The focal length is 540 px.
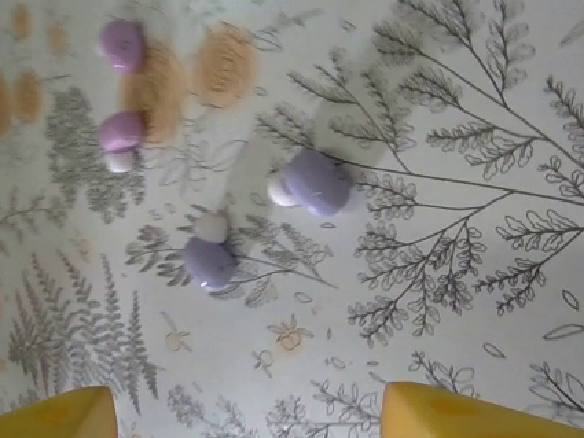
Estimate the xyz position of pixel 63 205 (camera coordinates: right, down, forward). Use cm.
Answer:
(-11.8, -0.7, 26.7)

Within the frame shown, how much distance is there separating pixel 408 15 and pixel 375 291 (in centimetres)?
7.9

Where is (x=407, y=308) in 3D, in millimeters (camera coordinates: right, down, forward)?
(33, 26, 159)

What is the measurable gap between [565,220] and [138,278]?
0.172m

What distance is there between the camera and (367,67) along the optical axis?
0.156 metres

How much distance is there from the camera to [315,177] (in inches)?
6.19

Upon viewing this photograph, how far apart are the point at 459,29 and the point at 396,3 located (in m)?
0.020

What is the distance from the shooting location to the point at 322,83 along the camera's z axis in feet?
0.544

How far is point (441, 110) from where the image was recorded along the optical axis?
0.476 feet

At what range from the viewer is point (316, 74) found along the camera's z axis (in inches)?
6.56

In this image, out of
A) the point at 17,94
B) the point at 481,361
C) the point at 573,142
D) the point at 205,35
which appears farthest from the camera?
the point at 17,94

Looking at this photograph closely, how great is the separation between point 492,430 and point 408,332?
8.5 cm

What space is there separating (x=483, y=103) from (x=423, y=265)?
0.046m

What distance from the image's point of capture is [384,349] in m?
0.166

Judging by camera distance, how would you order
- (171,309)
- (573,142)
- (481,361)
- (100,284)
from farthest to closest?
(100,284)
(171,309)
(481,361)
(573,142)

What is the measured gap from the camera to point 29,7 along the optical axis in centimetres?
26.4

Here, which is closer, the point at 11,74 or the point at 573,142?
the point at 573,142

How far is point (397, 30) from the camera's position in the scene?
14.9 centimetres

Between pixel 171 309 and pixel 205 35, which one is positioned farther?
pixel 171 309

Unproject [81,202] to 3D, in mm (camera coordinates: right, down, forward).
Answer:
(-104, -8, 257)

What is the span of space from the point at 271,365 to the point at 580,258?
10.8 cm

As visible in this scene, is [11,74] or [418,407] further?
[11,74]

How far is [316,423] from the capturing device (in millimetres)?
185
